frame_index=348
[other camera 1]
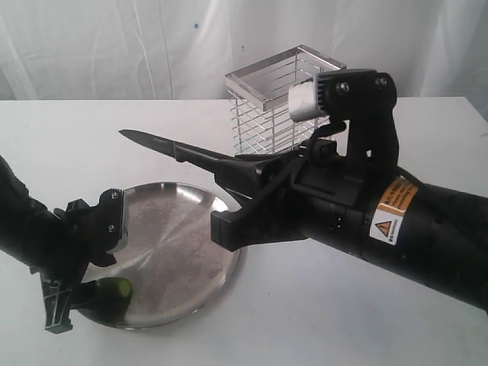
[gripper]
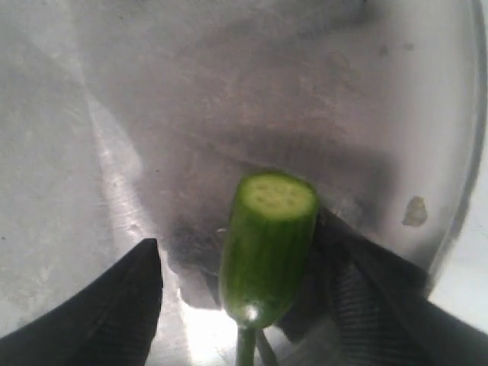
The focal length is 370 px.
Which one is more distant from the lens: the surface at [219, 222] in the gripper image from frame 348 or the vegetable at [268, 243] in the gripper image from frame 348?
The surface at [219, 222] in the gripper image from frame 348.
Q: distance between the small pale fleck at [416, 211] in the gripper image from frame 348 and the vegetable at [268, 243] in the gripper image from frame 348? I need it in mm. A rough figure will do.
~48 mm.
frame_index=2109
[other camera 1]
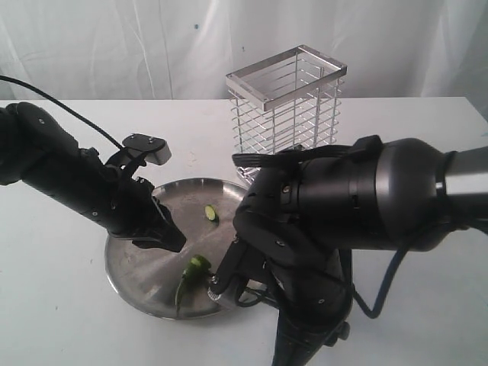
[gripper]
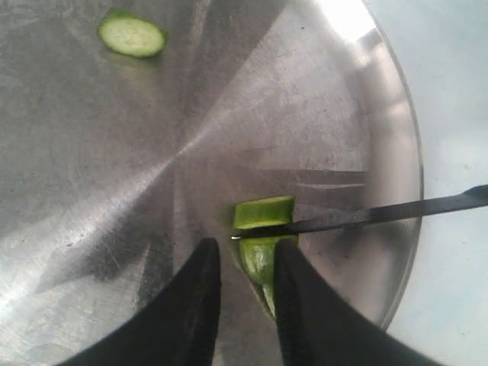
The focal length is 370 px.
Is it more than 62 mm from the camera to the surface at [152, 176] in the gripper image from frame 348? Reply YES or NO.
YES.
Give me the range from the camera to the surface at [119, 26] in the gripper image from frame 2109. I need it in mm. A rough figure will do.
~155 mm.
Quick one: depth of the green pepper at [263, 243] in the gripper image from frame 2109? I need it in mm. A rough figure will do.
~156 mm.
